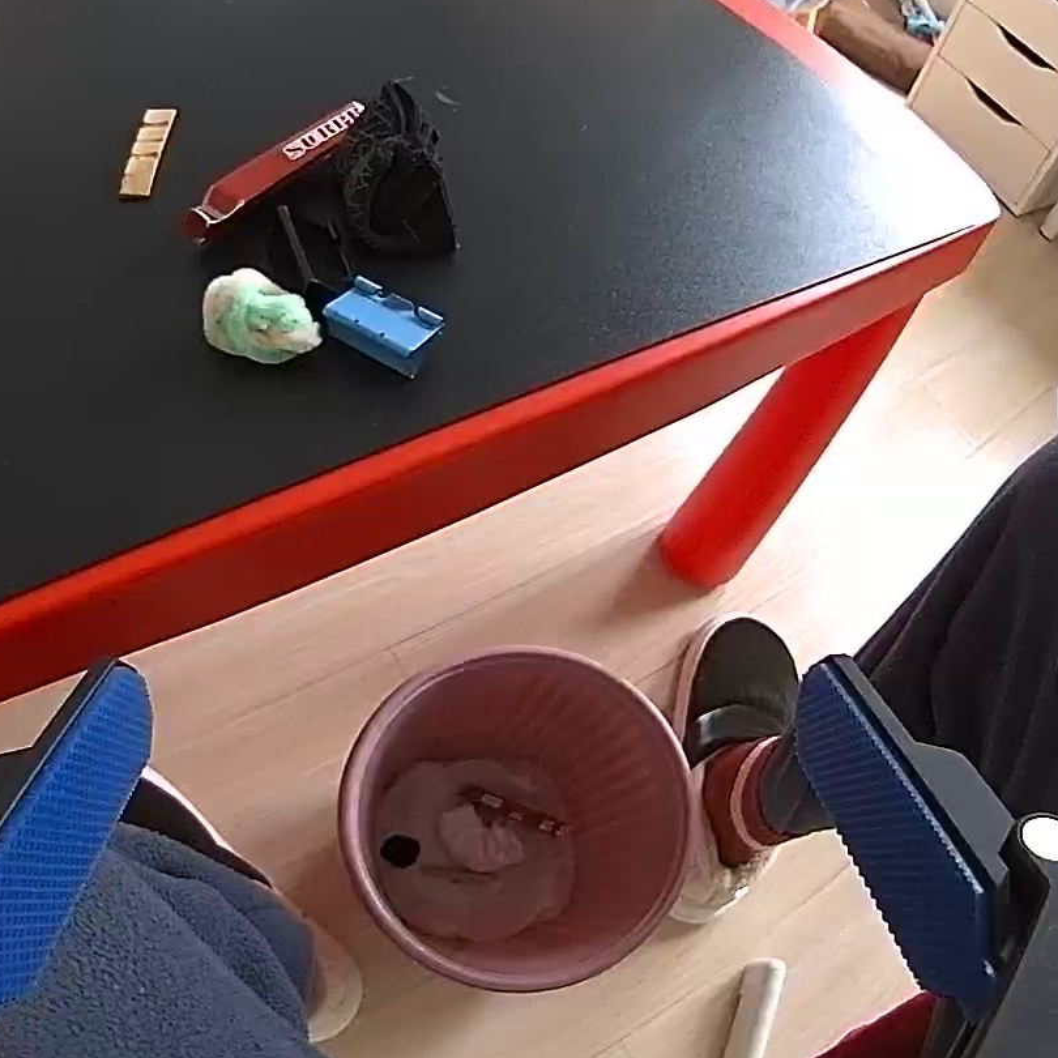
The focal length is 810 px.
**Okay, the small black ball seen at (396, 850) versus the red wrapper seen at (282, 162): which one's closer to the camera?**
The red wrapper is in front.

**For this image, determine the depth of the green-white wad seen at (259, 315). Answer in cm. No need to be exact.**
23 cm, roughly.

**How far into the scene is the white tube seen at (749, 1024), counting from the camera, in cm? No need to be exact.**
About 50 cm from the camera.

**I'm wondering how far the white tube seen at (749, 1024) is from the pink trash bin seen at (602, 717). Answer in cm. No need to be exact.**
About 32 cm, straight-line.

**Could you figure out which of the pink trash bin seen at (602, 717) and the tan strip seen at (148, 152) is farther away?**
The pink trash bin, it's more distant.

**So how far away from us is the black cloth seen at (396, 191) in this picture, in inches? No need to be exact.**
About 10 in.

